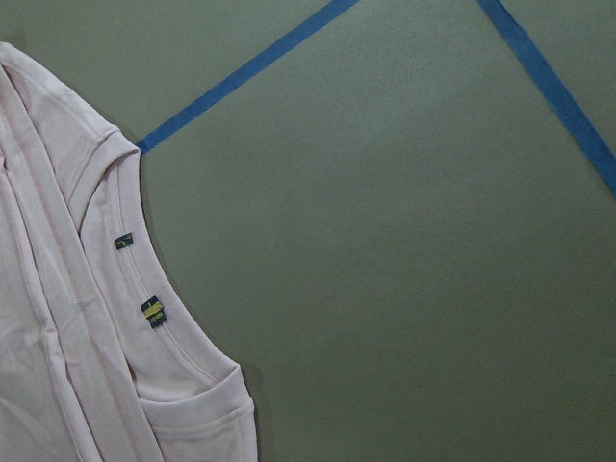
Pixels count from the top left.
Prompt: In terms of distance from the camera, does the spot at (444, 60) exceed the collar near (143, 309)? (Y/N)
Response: N

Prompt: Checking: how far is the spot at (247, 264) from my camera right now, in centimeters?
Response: 25.6 cm

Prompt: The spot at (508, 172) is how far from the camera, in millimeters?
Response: 217 mm

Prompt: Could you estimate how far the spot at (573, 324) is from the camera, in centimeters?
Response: 20.2 cm

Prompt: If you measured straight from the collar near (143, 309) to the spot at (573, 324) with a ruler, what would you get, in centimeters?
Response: 23.3 cm

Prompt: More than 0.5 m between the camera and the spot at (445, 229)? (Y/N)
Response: N

